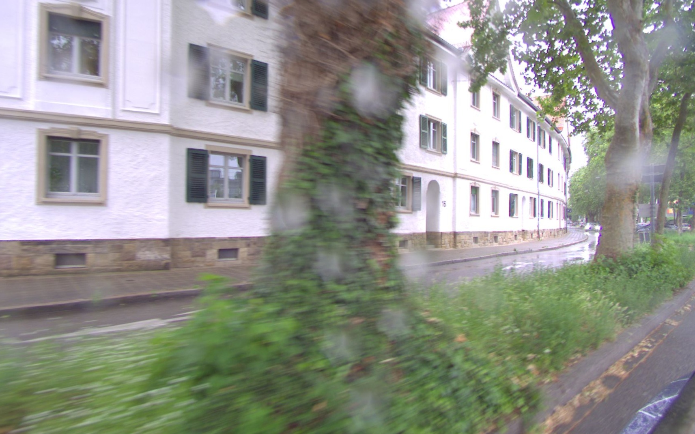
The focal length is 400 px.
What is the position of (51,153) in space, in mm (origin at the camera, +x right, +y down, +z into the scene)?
(-7478, -1549, 9795)

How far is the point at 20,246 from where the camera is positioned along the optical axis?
9297 mm

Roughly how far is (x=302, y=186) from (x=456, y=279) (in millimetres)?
9183

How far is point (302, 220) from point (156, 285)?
6.92 m

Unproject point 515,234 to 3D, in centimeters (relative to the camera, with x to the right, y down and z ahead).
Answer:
(1163, 114, 2854)

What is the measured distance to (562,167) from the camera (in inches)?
1713

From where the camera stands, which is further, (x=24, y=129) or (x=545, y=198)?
(x=545, y=198)

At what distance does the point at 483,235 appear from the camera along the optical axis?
935 inches

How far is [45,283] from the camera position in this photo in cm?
847

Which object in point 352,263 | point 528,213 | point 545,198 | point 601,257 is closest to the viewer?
point 601,257

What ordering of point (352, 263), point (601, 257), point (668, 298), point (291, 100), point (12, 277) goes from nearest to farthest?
point (291, 100) → point (668, 298) → point (601, 257) → point (12, 277) → point (352, 263)

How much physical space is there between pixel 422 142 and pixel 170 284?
44.9 ft

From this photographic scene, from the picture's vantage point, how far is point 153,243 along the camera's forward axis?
34.8 feet

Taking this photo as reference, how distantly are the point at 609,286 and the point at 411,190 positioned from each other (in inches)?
488

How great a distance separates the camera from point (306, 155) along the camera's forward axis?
2.96 metres

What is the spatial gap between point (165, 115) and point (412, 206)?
11390mm

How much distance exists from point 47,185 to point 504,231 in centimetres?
2441

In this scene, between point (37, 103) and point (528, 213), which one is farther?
point (528, 213)

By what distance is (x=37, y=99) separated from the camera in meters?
9.46

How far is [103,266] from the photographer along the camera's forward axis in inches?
396

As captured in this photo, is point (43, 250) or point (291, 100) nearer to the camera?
point (291, 100)

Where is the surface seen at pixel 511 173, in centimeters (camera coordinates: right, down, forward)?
(1111, -288, 2801)

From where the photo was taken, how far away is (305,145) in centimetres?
296
